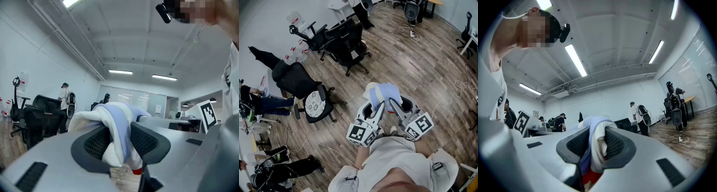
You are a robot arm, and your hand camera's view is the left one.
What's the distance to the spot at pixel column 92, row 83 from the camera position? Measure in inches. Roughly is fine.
approximately 154 in
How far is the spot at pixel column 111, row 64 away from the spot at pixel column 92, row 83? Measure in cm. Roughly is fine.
approximately 163 cm
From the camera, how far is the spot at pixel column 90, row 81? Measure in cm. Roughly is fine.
approximately 369 cm
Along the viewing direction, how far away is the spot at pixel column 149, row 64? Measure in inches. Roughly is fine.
approximately 114 in
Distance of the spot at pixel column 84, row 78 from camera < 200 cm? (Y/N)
N
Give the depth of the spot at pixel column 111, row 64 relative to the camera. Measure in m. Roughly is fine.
approximately 3.69 m
